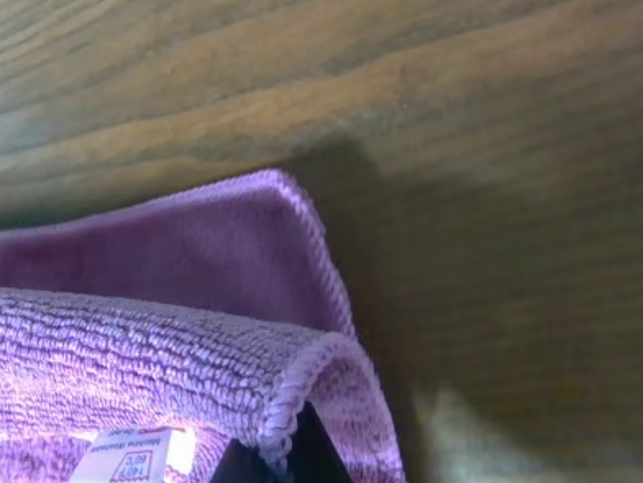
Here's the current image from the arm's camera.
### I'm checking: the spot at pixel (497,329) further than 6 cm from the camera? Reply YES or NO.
YES.

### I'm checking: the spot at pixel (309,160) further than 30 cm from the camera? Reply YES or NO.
NO.

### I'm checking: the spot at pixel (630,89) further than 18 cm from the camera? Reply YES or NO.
NO.

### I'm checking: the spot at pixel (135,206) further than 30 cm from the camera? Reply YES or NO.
NO.

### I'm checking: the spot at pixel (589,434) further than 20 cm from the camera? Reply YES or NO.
NO.

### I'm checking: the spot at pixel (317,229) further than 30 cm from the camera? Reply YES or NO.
NO.

